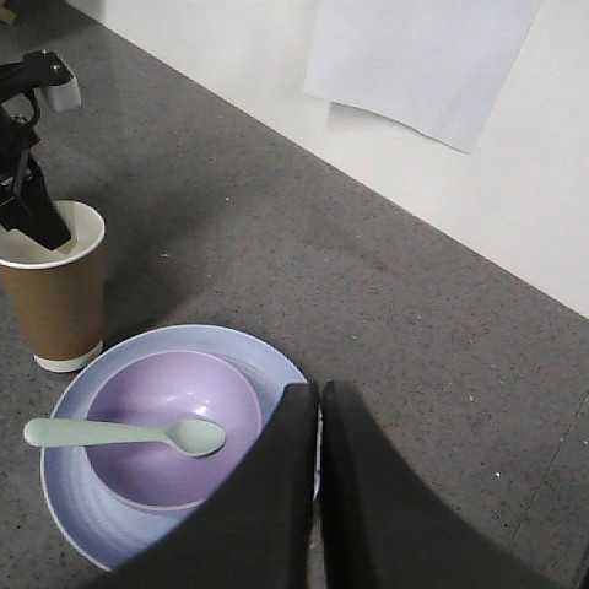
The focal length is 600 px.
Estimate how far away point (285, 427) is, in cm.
9.5
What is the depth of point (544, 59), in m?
0.555
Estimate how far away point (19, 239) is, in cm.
45.4
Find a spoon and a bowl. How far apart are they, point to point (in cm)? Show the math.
Spoon: pixel (192, 436), depth: about 50.0 cm
Bowl: pixel (172, 385), depth: about 51.0 cm
Difference across the image: about 4.4 cm
Depth difference = 51.0 - 50.0 = 1.0 cm
Total distance = sqrt(difference across the image^2 + depth difference^2) = sqrt(4.4^2 + 1.0^2) = 4.5 cm
